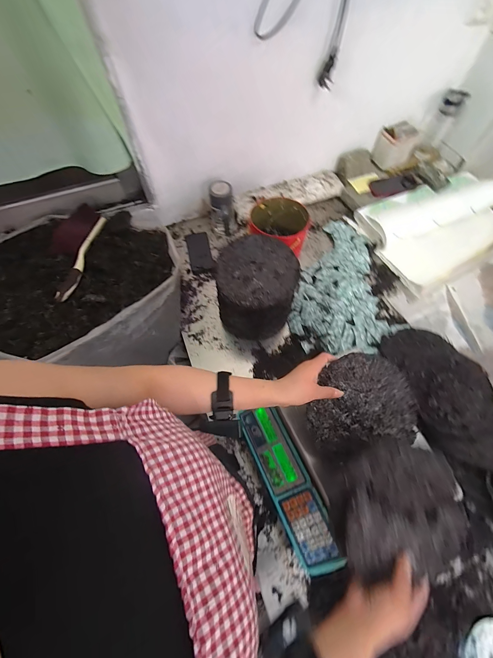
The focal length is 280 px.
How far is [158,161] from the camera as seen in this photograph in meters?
0.842

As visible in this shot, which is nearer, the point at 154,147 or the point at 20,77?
the point at 20,77

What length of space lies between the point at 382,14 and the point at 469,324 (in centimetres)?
84.7

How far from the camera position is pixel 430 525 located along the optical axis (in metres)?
0.421

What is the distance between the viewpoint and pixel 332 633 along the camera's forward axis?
35.7 centimetres

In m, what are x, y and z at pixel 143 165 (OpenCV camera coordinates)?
(-0.292, -0.463, 0.796)

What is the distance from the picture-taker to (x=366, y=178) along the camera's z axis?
1.007 m

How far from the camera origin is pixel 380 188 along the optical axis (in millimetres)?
1001

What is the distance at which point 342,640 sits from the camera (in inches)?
13.83

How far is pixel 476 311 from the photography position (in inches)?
35.01

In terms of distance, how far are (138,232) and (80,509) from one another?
72.0cm

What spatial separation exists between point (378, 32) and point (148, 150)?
2.218 feet

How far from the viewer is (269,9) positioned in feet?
1.977

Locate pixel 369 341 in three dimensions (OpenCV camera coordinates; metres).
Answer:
(0.337, 0.034, 0.774)

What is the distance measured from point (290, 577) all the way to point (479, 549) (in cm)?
41.3

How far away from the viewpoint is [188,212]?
3.254ft

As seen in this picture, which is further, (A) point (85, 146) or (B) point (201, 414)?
(A) point (85, 146)

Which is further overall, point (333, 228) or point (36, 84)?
point (333, 228)

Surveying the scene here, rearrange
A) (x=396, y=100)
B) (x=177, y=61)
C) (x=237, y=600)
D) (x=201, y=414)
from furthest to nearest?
(x=396, y=100), (x=177, y=61), (x=201, y=414), (x=237, y=600)

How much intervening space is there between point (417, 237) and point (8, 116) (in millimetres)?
1132

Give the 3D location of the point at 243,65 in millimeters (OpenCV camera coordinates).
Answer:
(-7, -645, 690)

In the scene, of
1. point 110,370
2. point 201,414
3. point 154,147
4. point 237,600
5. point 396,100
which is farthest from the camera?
point 396,100

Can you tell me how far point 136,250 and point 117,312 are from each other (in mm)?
209
